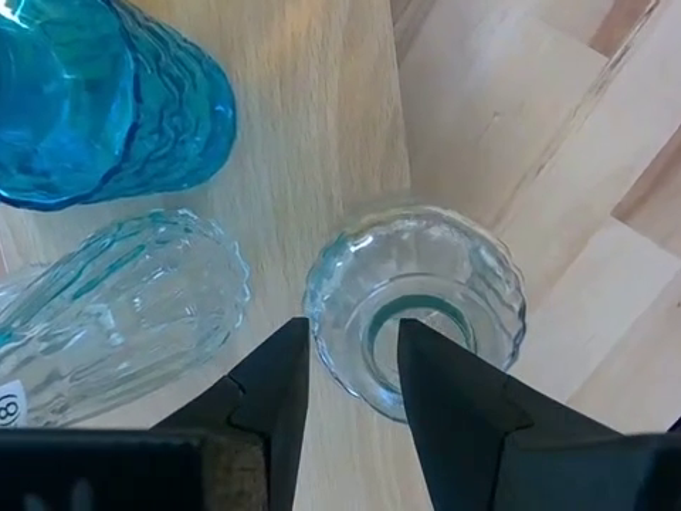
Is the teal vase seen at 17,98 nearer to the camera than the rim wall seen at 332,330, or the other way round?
teal vase

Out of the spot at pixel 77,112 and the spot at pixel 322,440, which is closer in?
spot at pixel 77,112

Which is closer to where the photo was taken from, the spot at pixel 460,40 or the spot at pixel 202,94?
spot at pixel 202,94

